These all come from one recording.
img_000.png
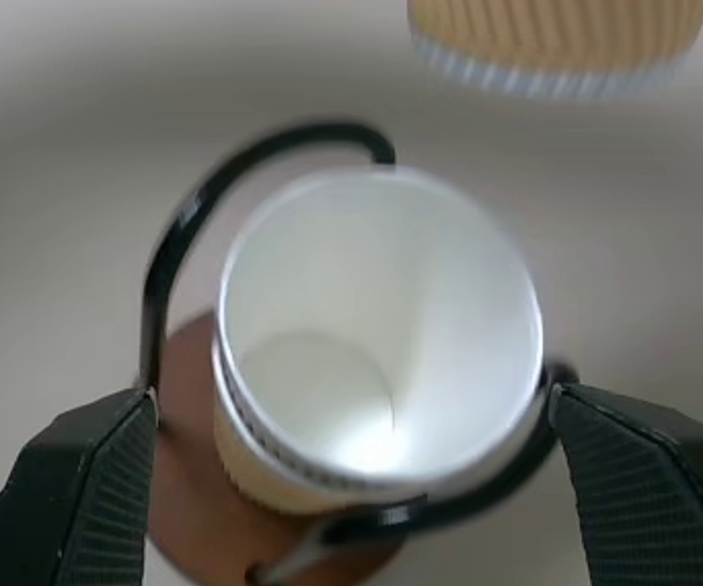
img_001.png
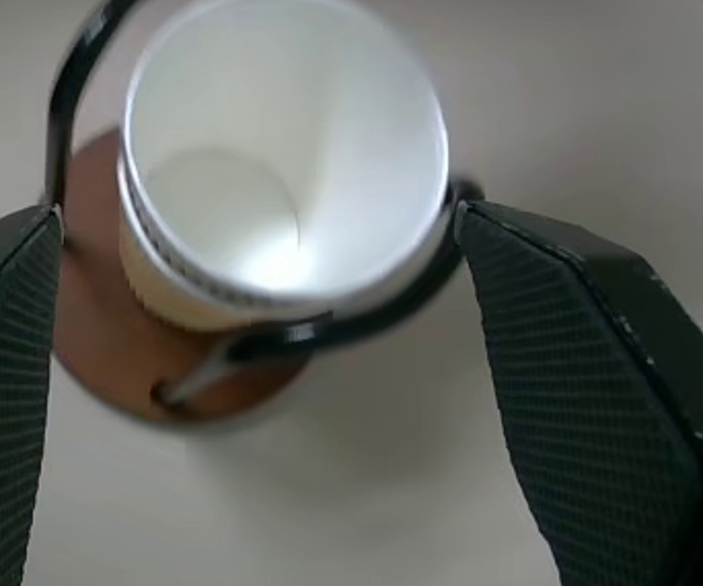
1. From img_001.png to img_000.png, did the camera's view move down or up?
up
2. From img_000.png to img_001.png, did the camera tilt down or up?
down
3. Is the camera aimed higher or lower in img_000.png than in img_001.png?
higher
